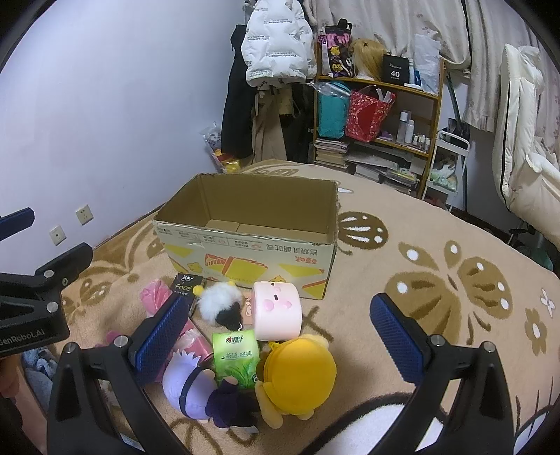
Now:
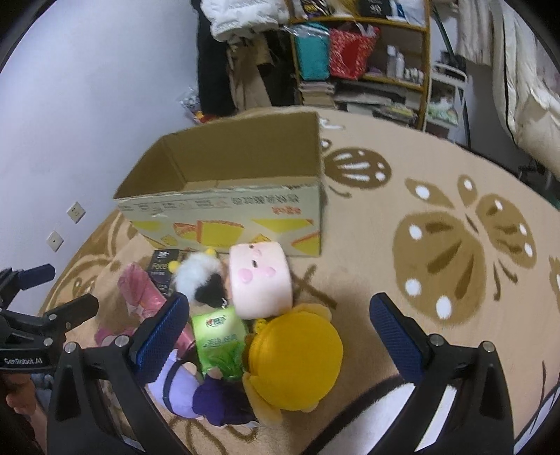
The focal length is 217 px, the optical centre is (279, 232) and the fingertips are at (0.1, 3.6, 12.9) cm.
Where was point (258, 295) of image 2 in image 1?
[276, 322]
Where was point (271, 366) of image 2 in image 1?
[283, 376]
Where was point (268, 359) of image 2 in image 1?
[281, 369]
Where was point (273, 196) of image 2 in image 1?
[299, 248]
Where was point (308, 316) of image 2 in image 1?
[313, 342]
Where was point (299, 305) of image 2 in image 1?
[303, 335]
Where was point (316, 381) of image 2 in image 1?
[316, 392]
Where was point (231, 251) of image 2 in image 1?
[255, 285]
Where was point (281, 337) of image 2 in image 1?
[292, 354]
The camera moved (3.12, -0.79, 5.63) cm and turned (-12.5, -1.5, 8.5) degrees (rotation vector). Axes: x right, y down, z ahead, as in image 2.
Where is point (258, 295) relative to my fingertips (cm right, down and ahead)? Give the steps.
In image 1: (276, 322)
Lens distortion: small
Without the rotation = (276, 322) rotated by (12.5, 1.5, -8.5) degrees = (291, 270)
Parallax in x = 291 - 258 = 33 px
Pixels from centre = 291 - 279 = 12 px
Depth = (focal length × move right - pixels from centre × move ahead) / parallax = (217 × 3.12 - 12 × 5.63) / 33 = (677.04 - 67.56) / 33 = 609.48 / 33 = 18.5 cm
Right of the camera ≈ -1.9 cm
Down from the camera ≈ 5.6 cm
From the fingertips = (right, down, depth) - fingertips = (-1.9, 5.6, 18.5) - (0.1, 3.6, 12.9) = (-2.0, 2.0, 5.6) cm
Between the fingers? no
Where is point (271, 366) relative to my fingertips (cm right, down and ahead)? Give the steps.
In image 1: (283, 376)
Lens distortion: too large to triangulate
Depth by eye ≈ 14.1 cm
Right of the camera ≈ -0.6 cm
Down from the camera ≈ 10.2 cm
From the fingertips = (right, down, depth) - fingertips = (-0.6, 10.2, 14.1) - (0.1, 3.6, 12.9) = (-0.7, 6.6, 1.2) cm
Between the fingers? no
